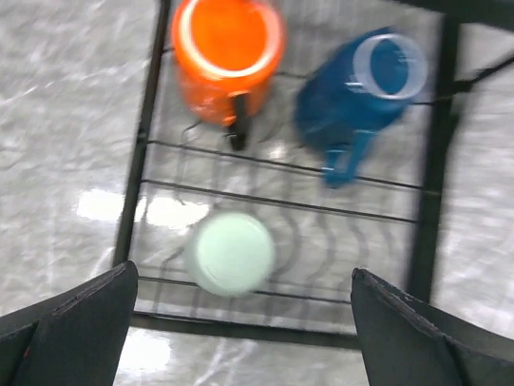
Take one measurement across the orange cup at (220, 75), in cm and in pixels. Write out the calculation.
Real size ≈ 7.5 cm
Endpoints: (178, 75), (272, 75)
Size in the image = 272 - 178 = 94 px
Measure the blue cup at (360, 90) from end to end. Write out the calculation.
Real size ≈ 12.0 cm
Endpoints: (316, 149), (402, 35)
Size in the image = √((402 - 316)² + (149 - 35)²) = 143 px
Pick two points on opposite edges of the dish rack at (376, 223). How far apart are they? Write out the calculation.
Real size ≈ 32.3 cm
Endpoints: (136, 140), (441, 195)
Size in the image = √((441 - 136)² + (195 - 140)²) = 310 px
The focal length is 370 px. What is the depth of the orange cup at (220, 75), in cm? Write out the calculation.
Depth = focal length · real size / size in the image = 370 · 7.5 / 94 = 29.5 cm
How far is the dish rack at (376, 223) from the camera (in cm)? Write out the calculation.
Depth = focal length · real size / size in the image = 370 · 32.3 / 310 = 38.6 cm
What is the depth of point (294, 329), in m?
0.387
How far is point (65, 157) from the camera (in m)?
0.357
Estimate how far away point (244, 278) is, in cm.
24.8
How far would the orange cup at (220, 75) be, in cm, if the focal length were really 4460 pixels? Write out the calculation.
Depth = focal length · real size / size in the image = 4460 · 7.5 / 94 = 355.9 cm
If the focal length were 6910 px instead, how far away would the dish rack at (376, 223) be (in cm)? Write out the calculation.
Depth = focal length · real size / size in the image = 6910 · 32.3 / 310 = 720.0 cm
